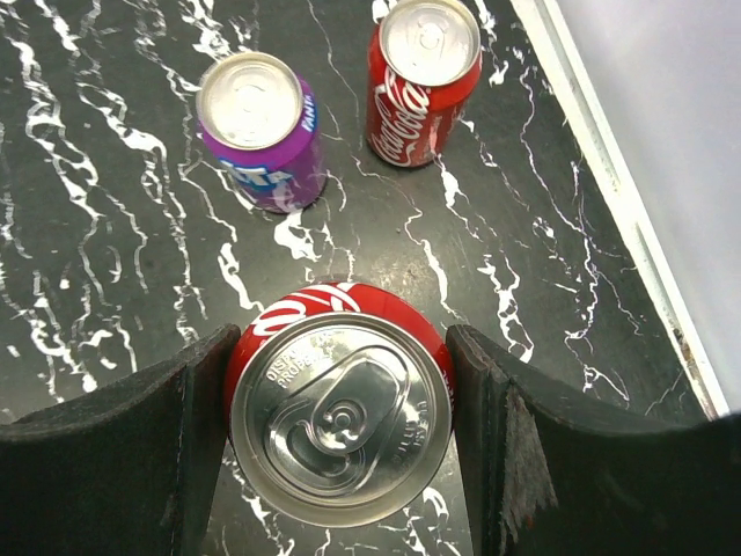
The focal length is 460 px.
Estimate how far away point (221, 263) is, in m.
0.34
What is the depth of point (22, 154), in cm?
34.3
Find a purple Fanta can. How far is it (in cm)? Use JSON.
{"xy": [258, 112], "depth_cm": 23.4}
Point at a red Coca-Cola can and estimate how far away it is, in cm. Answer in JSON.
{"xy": [425, 45], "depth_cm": 24.0}
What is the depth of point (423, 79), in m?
0.24
